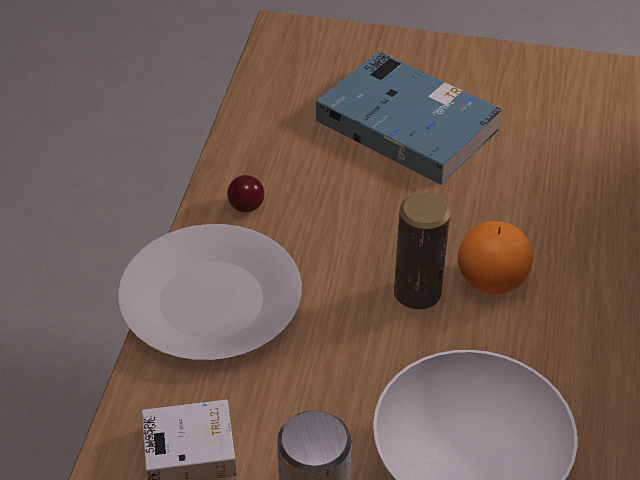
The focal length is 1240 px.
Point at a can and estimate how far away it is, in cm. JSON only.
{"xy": [421, 250], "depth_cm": 129.5}
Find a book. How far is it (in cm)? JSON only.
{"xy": [408, 116], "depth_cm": 154.8}
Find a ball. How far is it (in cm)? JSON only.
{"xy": [245, 193], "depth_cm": 144.1}
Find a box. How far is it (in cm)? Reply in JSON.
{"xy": [189, 442], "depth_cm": 120.5}
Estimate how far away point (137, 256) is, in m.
1.391
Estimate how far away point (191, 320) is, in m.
1.349
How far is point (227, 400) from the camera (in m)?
1.241
